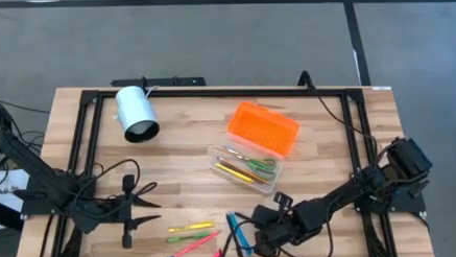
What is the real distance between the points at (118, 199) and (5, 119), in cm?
31.2
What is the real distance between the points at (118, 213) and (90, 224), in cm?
6.8
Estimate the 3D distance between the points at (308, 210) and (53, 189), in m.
0.60
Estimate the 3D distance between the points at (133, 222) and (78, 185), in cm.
16.0
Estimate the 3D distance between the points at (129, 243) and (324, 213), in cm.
46.8
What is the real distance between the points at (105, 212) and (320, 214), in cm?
51.2
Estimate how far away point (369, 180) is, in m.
0.66
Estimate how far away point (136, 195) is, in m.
0.85
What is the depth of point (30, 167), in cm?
75.8
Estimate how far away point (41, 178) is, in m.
0.77
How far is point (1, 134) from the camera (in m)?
0.73
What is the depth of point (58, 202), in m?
0.79
